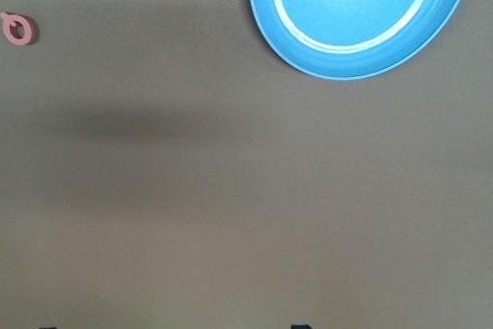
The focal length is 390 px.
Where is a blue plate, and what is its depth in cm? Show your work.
Position in the image: (345, 11)
Endpoints: (254, 11), (453, 11)
Size in the image = 453 − 254 = 199 px
True size ≈ 18.4 cm
Distance from the camera = focal length × true size ÷ size in the image = 390 × 18.4 ÷ 199 = 36.1 cm
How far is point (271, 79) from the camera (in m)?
0.432
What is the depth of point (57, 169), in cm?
51.8
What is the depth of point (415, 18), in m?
0.381
